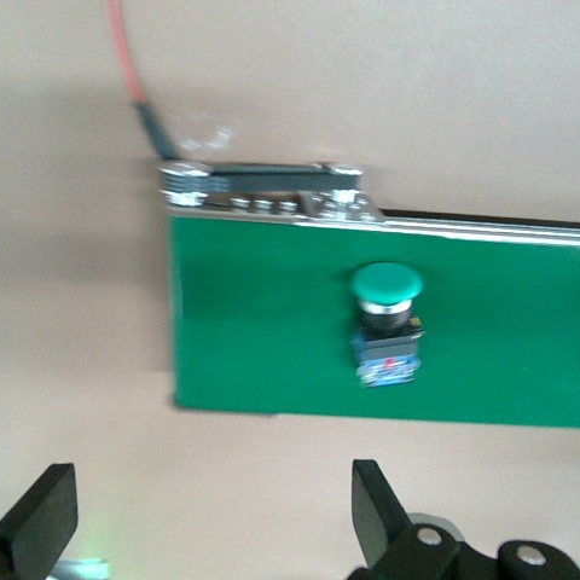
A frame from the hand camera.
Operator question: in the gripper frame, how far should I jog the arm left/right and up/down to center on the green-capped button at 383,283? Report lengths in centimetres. right: 9.4 cm / up: 5.9 cm
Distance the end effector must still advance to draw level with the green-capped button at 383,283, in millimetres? 128 mm
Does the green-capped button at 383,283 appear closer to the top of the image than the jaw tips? yes
